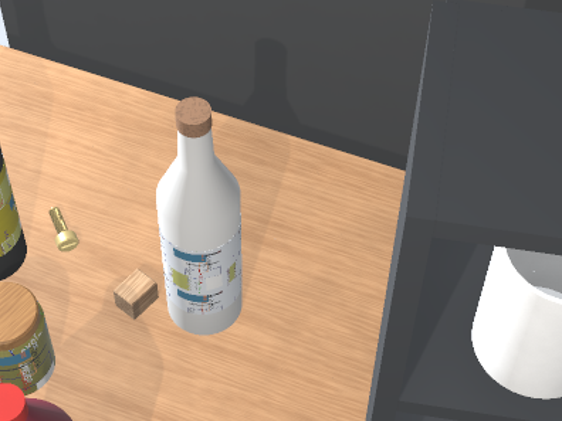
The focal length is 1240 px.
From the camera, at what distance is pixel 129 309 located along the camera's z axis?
1.24 meters

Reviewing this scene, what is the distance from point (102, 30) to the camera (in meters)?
1.49

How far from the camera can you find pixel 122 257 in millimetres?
1291

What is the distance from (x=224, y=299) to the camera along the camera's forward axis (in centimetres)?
119.6

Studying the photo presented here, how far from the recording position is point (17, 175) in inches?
53.20

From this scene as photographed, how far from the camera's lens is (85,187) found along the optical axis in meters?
1.34

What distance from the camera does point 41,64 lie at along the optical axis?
1.45 meters

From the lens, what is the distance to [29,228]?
1310mm
